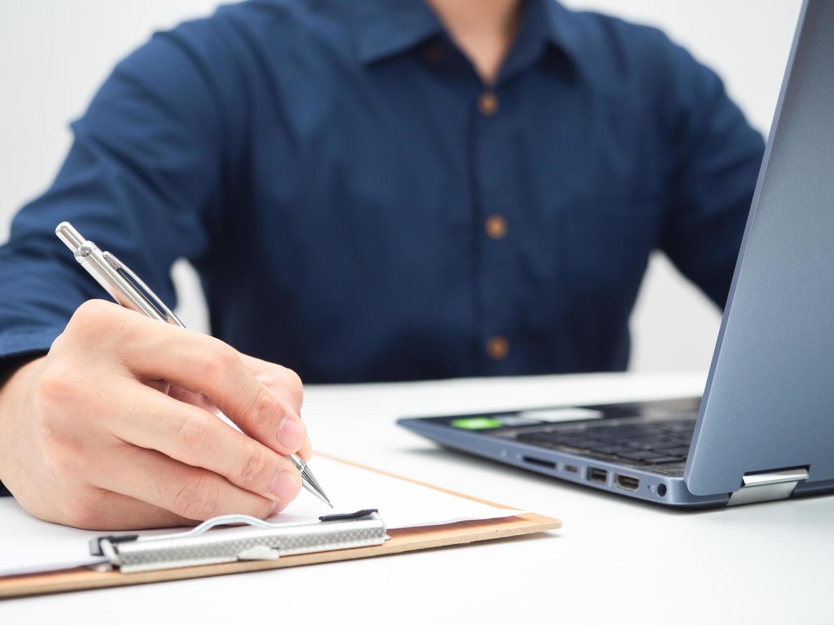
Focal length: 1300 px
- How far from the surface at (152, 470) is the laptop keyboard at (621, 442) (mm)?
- 225 millimeters
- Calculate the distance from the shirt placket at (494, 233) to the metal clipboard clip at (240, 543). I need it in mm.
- 684 millimeters
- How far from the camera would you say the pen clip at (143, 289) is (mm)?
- 520 millimeters
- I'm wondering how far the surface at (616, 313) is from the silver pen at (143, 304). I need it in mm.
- 743 millimeters
